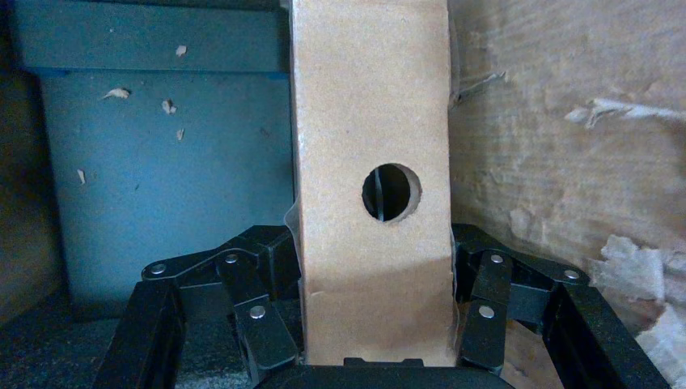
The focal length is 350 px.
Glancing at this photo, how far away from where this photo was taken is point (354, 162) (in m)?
0.115

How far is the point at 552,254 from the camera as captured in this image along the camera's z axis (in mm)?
117

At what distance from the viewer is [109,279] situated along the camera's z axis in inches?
10.50

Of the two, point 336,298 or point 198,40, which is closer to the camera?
point 336,298

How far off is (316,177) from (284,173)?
0.175 meters

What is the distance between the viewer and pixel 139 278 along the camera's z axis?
0.271 m

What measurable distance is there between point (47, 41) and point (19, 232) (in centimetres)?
12.7

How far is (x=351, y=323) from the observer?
117 millimetres

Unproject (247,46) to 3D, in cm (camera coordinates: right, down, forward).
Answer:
(-6.8, -10.5, 24.3)

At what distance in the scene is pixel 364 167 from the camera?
0.116 metres

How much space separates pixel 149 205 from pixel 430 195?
0.748ft

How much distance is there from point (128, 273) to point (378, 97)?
25.2cm

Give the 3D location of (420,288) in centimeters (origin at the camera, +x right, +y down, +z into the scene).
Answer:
(2.6, 3.1, 12.1)

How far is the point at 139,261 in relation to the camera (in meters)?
0.269

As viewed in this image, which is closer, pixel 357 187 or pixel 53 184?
pixel 357 187

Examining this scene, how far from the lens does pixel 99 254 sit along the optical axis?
0.262m

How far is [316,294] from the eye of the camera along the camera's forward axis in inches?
4.52

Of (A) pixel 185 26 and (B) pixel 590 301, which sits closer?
(B) pixel 590 301

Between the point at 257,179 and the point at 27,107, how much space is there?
0.511 feet

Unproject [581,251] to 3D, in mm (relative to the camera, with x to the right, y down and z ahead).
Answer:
(72, 16, 107)

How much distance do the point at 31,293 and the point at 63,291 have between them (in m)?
0.018
